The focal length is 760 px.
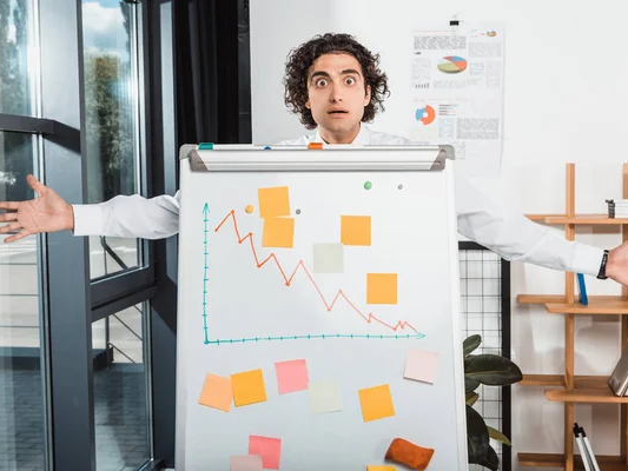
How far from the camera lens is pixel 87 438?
7.17 feet

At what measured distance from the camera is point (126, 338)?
284 cm

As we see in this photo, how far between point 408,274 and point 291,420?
16.6 inches

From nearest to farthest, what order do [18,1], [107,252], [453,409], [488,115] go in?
[453,409]
[18,1]
[107,252]
[488,115]

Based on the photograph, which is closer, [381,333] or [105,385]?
[381,333]

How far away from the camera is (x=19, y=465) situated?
214 cm

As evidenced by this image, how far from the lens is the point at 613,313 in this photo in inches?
122

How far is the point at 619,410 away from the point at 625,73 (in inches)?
56.4

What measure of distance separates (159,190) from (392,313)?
148 centimetres

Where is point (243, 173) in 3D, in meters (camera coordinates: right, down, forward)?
(-0.16, -0.14, 1.76)

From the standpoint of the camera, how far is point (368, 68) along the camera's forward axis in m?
2.21

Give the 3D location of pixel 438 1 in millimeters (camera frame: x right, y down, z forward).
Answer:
(529, -991, 3219)

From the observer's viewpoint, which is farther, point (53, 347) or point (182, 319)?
point (53, 347)

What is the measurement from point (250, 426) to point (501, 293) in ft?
5.79

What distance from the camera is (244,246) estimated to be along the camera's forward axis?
5.72ft

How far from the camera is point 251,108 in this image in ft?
11.0

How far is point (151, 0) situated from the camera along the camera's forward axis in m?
2.88

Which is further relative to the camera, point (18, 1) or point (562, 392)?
point (562, 392)

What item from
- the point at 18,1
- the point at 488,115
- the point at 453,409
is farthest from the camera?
the point at 488,115

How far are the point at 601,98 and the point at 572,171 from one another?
1.32 ft

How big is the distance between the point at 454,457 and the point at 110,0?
1.93m

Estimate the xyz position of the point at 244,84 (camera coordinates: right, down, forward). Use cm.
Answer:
(-30, -66, 334)

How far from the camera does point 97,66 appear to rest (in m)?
2.57
